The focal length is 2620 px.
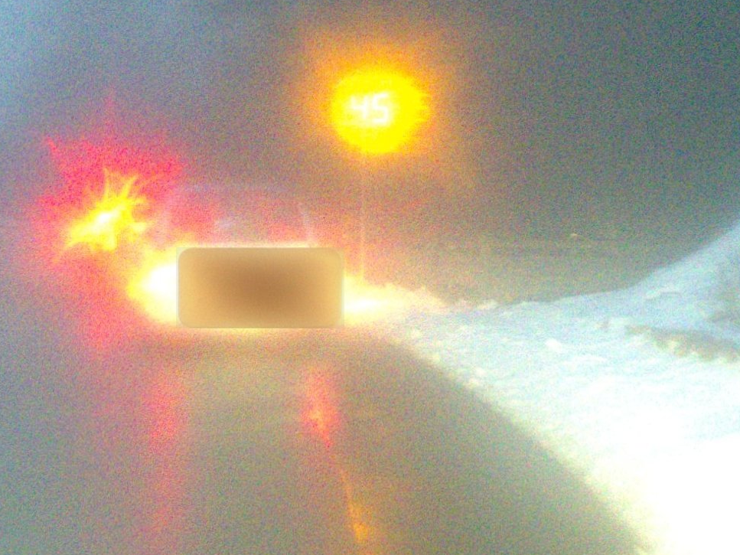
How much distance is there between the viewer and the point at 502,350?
66.6ft

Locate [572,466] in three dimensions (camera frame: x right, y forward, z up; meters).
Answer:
(1.05, 13.59, -0.97)

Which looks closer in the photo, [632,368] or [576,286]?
[632,368]

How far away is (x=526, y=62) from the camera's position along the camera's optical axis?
1027 inches

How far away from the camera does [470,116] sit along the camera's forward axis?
29.3 metres

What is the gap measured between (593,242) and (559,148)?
1.08 m

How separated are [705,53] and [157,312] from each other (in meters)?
8.71

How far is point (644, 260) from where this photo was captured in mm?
26929

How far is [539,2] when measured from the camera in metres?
27.6

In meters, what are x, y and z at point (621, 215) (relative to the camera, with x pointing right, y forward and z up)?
(2.59, 26.95, 0.63)

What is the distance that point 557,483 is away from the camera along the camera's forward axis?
1276 centimetres

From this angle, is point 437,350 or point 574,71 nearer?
point 437,350

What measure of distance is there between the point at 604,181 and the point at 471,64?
9.56ft

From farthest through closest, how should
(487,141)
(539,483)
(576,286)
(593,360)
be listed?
(487,141) > (576,286) > (593,360) > (539,483)

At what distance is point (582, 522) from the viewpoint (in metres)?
11.3

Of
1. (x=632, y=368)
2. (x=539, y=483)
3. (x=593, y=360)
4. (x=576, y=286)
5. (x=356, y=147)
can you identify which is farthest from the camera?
(x=356, y=147)

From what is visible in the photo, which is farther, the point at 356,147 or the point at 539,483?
the point at 356,147

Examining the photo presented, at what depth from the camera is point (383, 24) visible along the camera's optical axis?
1340 inches

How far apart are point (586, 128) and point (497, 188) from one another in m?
1.30

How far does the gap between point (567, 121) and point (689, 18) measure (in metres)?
1.69

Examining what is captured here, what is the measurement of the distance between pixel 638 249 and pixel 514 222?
1324 mm

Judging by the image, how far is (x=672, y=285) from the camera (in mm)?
26406

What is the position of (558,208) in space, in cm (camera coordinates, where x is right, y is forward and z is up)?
(192, 2678, 70)
